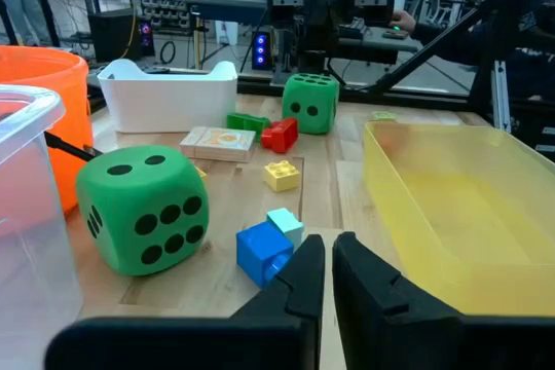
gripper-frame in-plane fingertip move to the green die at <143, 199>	Left: 11.8 cm, down: 3.2 cm
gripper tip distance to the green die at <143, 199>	17.1 cm
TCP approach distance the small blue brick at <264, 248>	13.3 cm
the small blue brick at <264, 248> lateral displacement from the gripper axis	Left: 3.5 cm
